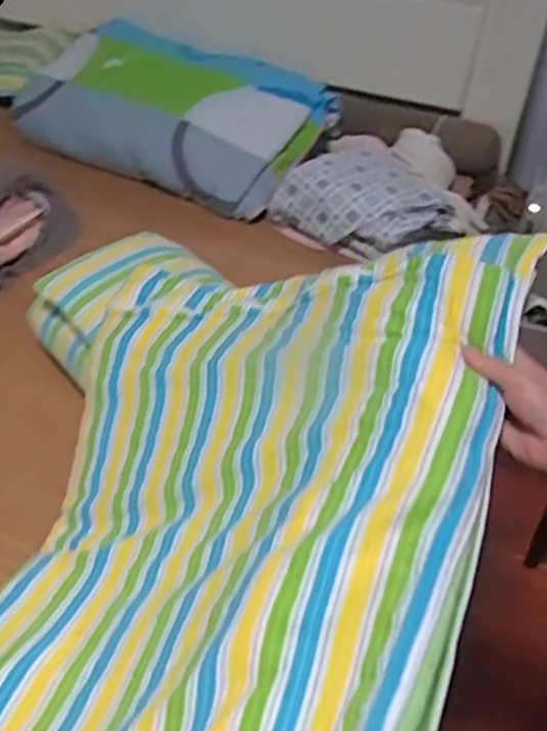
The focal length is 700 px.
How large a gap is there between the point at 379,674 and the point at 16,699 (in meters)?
0.338

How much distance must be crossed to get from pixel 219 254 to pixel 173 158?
0.187 metres

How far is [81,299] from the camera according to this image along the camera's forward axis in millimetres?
907

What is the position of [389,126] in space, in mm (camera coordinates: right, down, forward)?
(238, -485, 1464)

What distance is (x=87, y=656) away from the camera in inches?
23.73

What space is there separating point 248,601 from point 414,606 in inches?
4.79

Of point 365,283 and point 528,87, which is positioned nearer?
point 365,283

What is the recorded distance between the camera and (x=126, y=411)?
0.746m

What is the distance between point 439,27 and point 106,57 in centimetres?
67.9

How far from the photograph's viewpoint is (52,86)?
1413 millimetres

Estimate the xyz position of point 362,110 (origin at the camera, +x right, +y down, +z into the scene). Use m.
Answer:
(0.180, -0.515, 1.457)

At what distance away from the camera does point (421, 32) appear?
1557 millimetres

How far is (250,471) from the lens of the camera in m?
0.611

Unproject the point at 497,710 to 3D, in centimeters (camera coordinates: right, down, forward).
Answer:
(34.4, 52.8, 104.0)

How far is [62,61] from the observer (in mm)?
1493

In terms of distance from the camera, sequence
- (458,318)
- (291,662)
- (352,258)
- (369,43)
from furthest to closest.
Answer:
(369,43)
(352,258)
(458,318)
(291,662)

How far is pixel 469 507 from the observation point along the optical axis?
0.488m

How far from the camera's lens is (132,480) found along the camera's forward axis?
0.704m

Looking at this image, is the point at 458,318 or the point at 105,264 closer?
the point at 458,318

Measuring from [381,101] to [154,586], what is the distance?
3.790 feet

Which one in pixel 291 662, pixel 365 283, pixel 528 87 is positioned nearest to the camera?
pixel 291 662

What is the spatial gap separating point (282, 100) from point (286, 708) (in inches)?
45.36

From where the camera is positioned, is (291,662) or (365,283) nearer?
(291,662)
